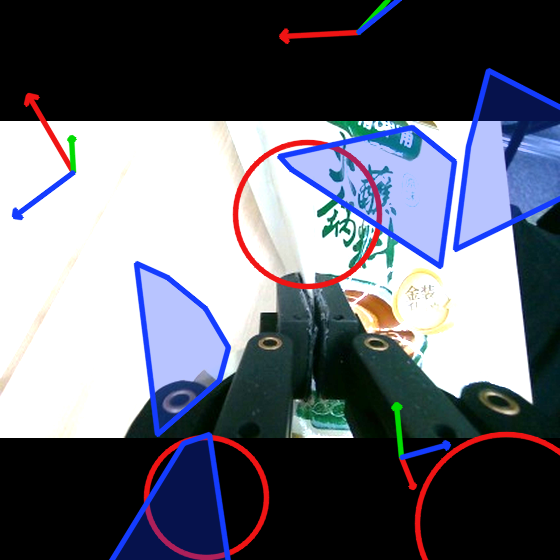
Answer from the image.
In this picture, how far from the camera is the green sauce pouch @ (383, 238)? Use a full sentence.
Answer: The depth at the green sauce pouch @ (383, 238) is 10.7 cm.
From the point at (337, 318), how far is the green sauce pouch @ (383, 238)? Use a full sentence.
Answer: In the real scene, the point at (337, 318) and the green sauce pouch @ (383, 238) are separated by 4.7 cm, point to point.
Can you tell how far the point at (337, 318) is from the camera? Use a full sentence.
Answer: From the lens, the point at (337, 318) is about 7.5 cm away.
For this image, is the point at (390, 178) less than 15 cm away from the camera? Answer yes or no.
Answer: yes
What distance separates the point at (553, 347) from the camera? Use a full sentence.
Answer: The distance between the lens and the point at (553, 347) is 19.1 cm.
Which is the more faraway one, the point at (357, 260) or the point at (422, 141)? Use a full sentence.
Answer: Seen from the camera, of the point at (357, 260) and the point at (422, 141) the further one is the point at (422, 141).
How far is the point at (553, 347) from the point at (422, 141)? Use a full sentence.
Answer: The straight-line distance between the point at (553, 347) and the point at (422, 141) is 17.3 cm.
